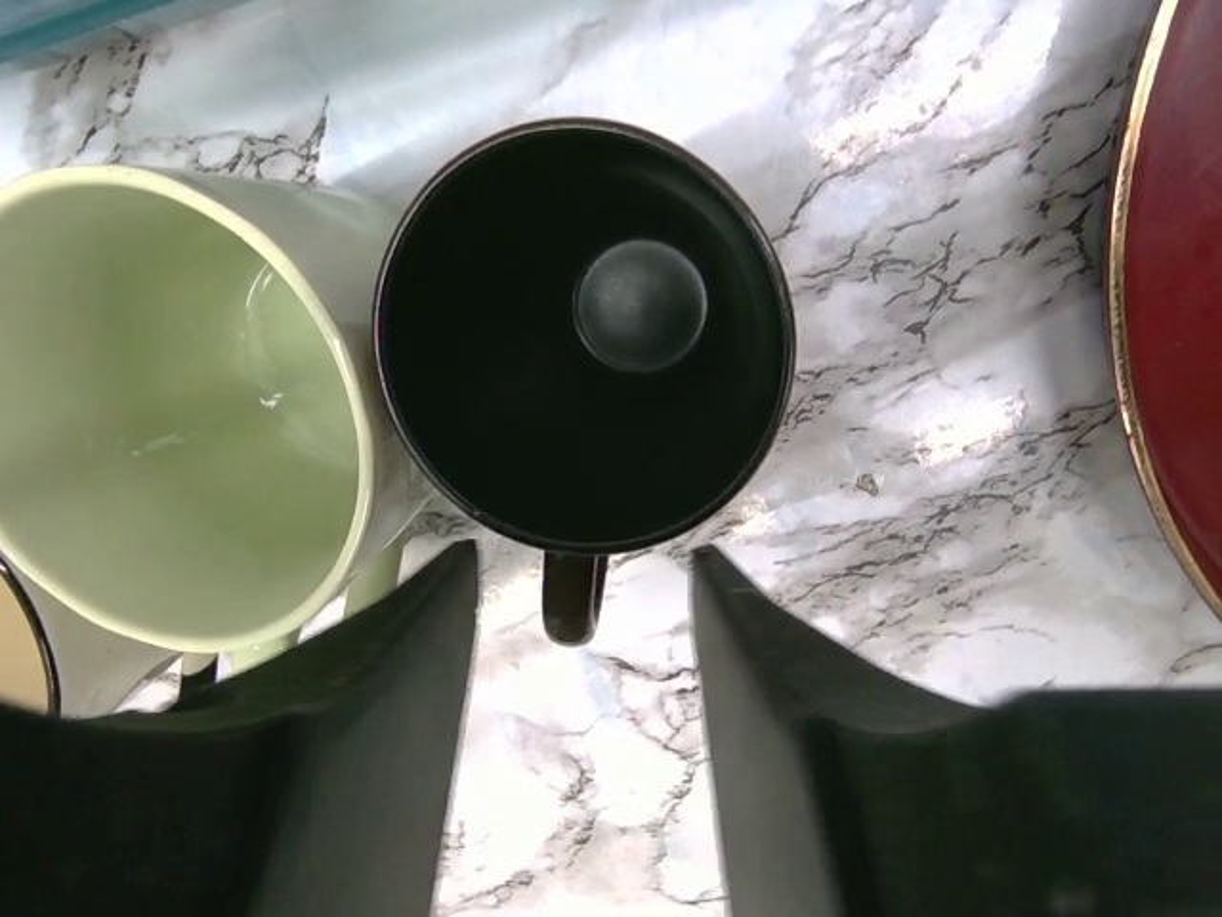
Q: Cropping away the upper part of the picture bit by bit, which of the dark mug at pixel (583, 314) or the pale green mug at pixel (205, 469) is the last to remain?
A: the pale green mug
Q: Which half of the picture would contain the part of the red plate at pixel (1165, 262), right or left, after a flip that keeps the left and right edges where they are?
A: right
Q: The gripper is over the pale green mug at pixel (205, 469) and must go to the dark mug at pixel (583, 314). Which way across the image should it move, left or right?
A: right
Q: To widen the gap between the pale green mug at pixel (205, 469) and the dark mug at pixel (583, 314) by moving only the pale green mug at pixel (205, 469), should it be shoved left or right in the image?
A: left
